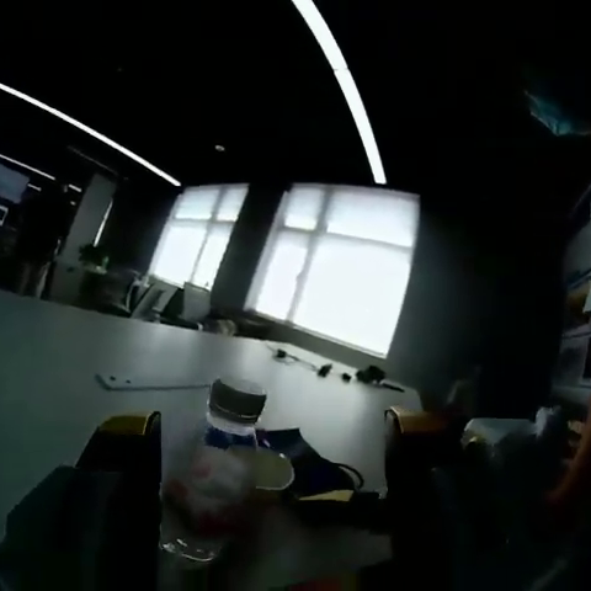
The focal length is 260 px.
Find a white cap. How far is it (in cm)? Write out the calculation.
Location: (238, 400)
Edges: (210, 393), (264, 406)
Apparent size = √((264 - 210)² + (406 - 393)²) = 56 px
Physical size ≈ 3.2 cm
Distance from the camera = focal length × physical size / apparent size = 260 × 3.2 / 56 = 14.9 cm
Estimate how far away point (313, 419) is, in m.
0.593
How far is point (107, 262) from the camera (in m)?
2.859
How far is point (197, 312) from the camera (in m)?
2.491
